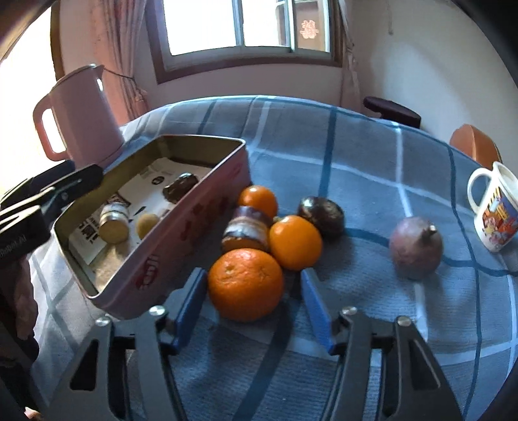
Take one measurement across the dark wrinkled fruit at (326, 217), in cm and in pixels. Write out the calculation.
True size ~ 4.1 cm
Endpoints: (305, 198), (343, 232)
Size in pixels = sqrt((343 - 305)**2 + (232 - 198)**2) = 51 px
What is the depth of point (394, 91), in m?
1.41
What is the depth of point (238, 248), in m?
0.13
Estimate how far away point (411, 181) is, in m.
0.20
